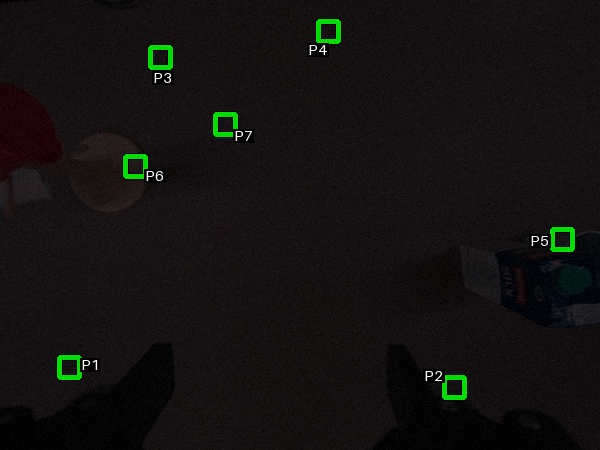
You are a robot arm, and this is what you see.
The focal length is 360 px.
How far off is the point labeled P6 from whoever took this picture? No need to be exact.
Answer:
approx. 569 mm
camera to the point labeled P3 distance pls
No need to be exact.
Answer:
approx. 566 mm
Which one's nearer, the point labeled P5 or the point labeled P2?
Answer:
the point labeled P5
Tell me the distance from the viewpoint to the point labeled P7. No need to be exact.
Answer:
approx. 573 mm
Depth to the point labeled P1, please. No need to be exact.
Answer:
approx. 603 mm
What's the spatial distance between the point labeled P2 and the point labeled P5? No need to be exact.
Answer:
approx. 290 mm
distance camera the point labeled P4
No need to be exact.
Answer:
approx. 562 mm
